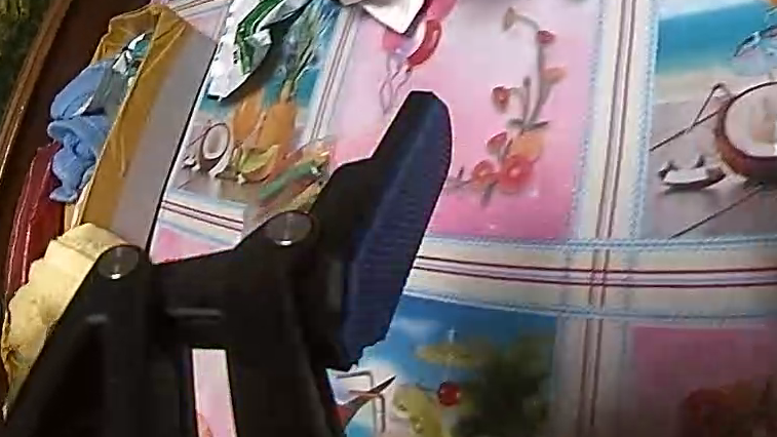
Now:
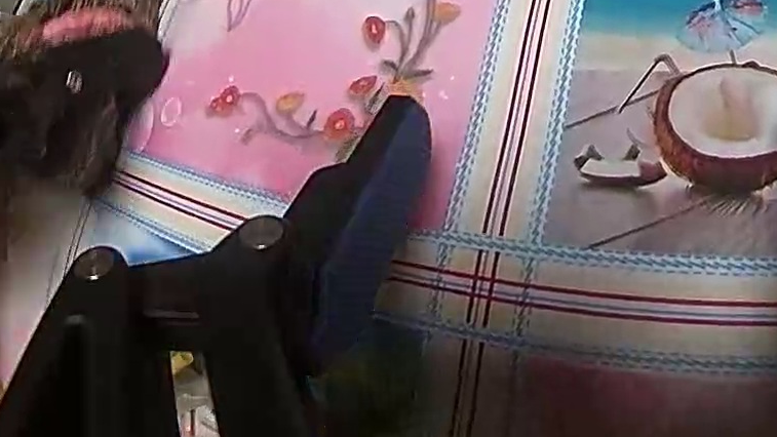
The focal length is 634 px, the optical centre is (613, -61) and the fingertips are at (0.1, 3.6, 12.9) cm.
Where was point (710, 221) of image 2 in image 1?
[761, 205]
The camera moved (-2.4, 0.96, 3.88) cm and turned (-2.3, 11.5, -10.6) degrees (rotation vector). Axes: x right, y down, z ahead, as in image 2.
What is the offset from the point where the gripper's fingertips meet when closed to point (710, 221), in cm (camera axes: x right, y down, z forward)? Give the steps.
In image 1: (761, 205)
Lens distortion: noticeable, but triangulation still works here
Corrected for the turn = (761, 205) rotated by (2.3, -11.5, 10.6) degrees = (584, 181)
Parallax in x = 584 - 710 = -126 px
Pixels from centre = 584 - 613 = -29 px
Depth = (focal length * move right - pixels from centre * move ahead) / parallax = (634 * (-2.4) - (-29) * 3.88) / (-126) = (-1521.6 - (-112.52)) / (-126) = -1409.08 / (-126) = 11.2 cm
Right of the camera: about 1.9 cm
Down from the camera: about 5.4 cm
From the fingertips = (right, down, depth) - fingertips = (1.9, 5.4, 11.2) - (0.1, 3.6, 12.9) = (1.8, 1.8, -1.7) cm
Between the fingers? maybe
